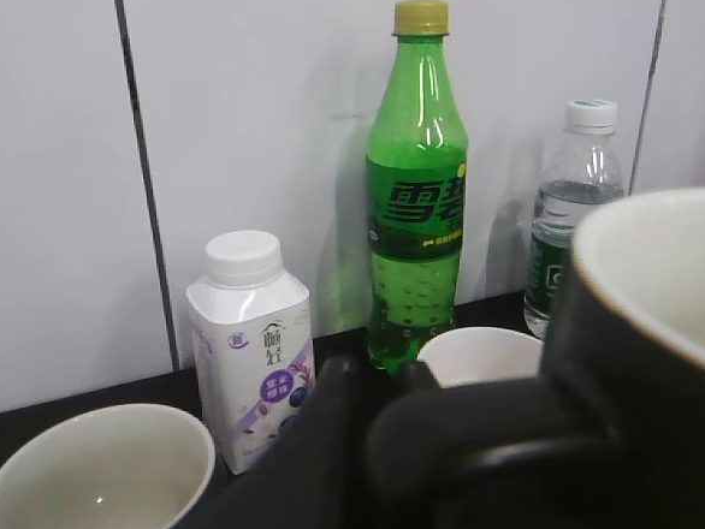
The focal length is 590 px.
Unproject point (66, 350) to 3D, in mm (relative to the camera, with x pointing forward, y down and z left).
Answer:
(371, 52, 175)

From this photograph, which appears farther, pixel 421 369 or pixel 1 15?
pixel 1 15

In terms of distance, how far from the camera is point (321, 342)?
0.439 metres

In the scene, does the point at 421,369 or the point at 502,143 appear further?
the point at 502,143

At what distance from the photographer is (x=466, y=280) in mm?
483

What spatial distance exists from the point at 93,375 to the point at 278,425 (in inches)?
5.46

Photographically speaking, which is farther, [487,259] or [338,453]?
[487,259]

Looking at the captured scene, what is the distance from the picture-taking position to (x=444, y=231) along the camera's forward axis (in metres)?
0.347

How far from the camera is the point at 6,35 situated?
290 mm

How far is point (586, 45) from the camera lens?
1.444ft

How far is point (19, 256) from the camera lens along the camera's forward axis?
1.106ft

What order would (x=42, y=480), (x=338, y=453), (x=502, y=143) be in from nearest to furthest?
(x=338, y=453)
(x=42, y=480)
(x=502, y=143)

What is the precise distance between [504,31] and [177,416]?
328 mm

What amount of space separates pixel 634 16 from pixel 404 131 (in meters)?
0.249

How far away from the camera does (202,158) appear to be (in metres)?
0.355

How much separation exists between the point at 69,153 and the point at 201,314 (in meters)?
0.119

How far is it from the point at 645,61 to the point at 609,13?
0.060m

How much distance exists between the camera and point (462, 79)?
16.06 inches

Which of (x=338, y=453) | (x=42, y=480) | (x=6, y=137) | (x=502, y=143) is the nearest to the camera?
(x=338, y=453)

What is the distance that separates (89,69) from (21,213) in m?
0.087

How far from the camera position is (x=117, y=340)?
38.1cm

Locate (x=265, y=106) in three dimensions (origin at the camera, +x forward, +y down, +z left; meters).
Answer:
(0.358, -0.096, 0.053)

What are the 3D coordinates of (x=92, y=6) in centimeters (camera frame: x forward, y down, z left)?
(30.0, -13.1, 13.2)
